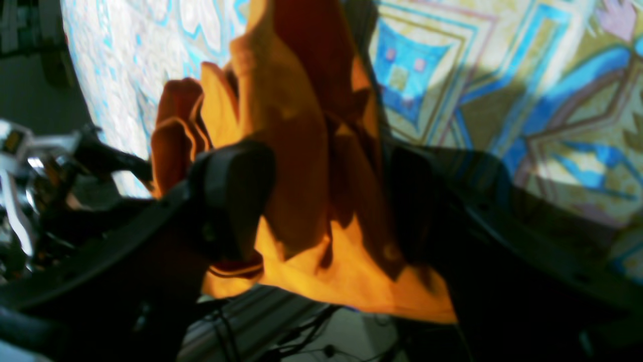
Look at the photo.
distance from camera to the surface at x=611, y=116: 6.5 centimetres
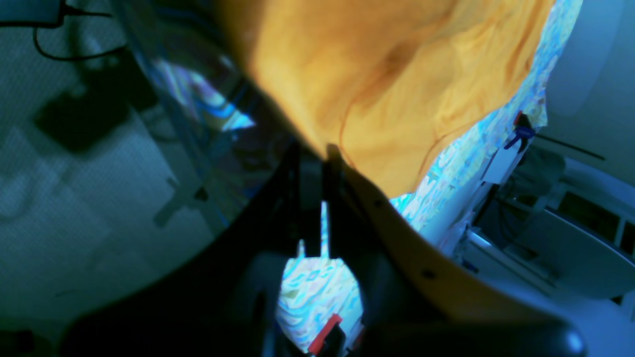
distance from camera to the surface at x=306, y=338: 31.7 centimetres
